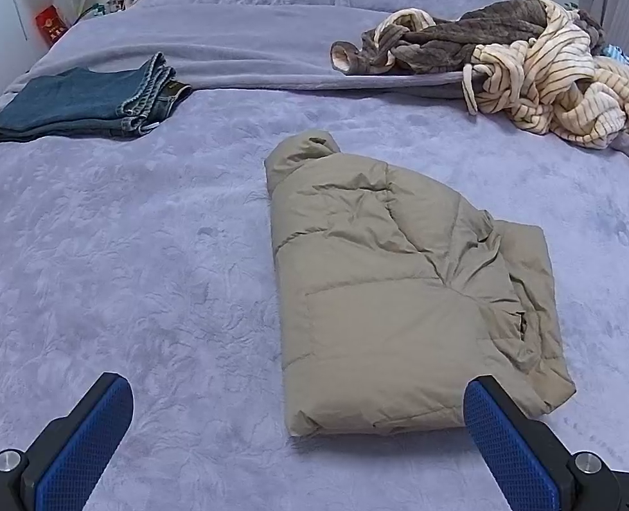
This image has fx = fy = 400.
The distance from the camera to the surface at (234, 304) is 44.8 centimetres.
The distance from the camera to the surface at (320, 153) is 47.0 centimetres.
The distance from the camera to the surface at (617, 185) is 61.8 centimetres.
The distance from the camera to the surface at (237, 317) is 43.9 centimetres.
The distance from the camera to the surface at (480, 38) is 64.0 centimetres.
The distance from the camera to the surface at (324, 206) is 41.8 centimetres.
